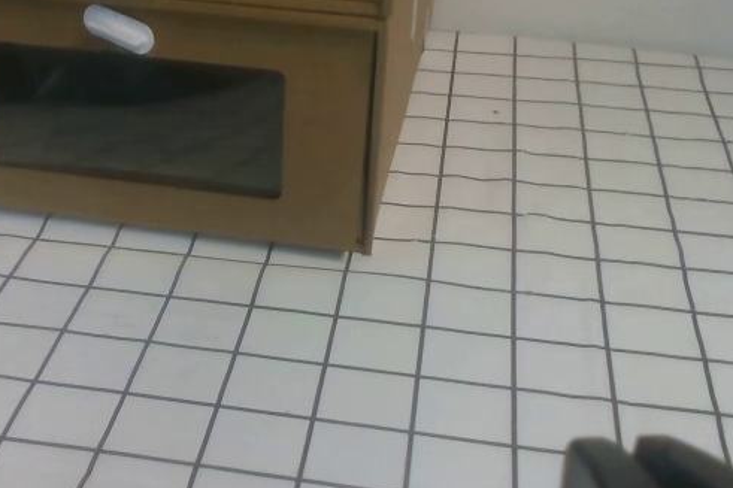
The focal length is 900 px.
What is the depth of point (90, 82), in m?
0.51
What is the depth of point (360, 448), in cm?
42.2
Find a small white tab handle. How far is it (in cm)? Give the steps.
Position in the image: (127, 33)
Edge pixels: (84, 14), (152, 44)
Size in the image = sqrt((152 - 84)**2 + (44 - 14)**2) = 74 px
True size ~ 3.8 cm
Distance from the camera = focal length * true size / size in the image = 900 * 3.8 / 74 = 46.2 cm
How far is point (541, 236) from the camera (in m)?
0.55
